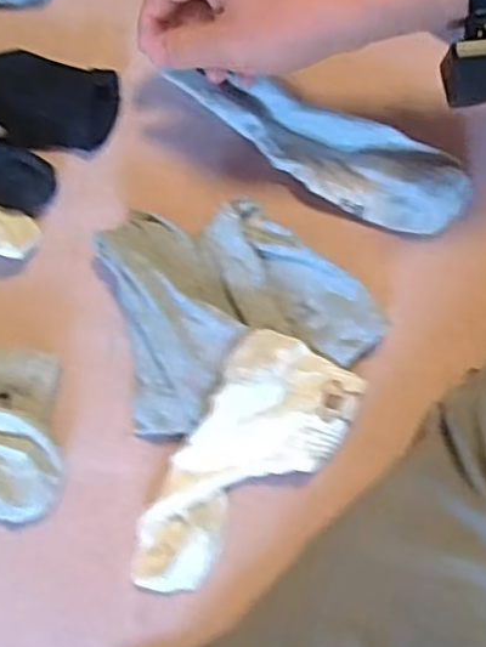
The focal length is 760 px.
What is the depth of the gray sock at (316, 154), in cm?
51.6
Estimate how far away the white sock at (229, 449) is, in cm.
45.6
